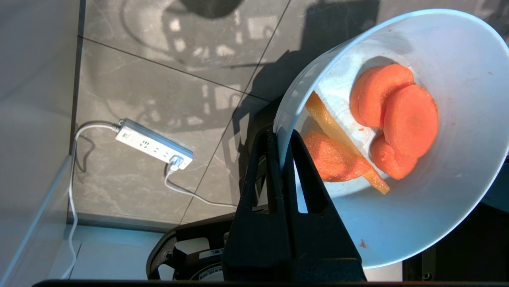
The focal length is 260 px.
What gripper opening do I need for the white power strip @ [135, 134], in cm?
6.1 centimetres
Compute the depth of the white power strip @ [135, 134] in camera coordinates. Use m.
I'd say 0.660 metres.
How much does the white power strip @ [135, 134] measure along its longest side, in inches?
Roughly 8.0 inches at its longest.
